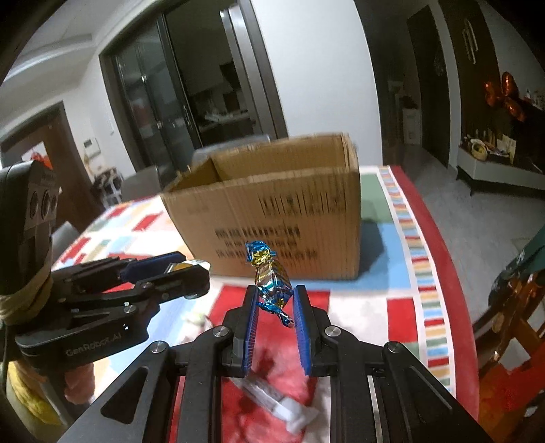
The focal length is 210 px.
Operator: From the camera, how far is the box @ (x=273, y=201)?
Robot: 20.0 centimeters
Operator: From the camera, how far is the point at (x=435, y=325)?
Robot: 16.9 centimeters
Operator: From the camera, how far is the point at (x=347, y=103)?
Robot: 101.5 centimeters
Operator: From the camera, how far is the point at (x=353, y=127)?
Robot: 110.9 centimeters
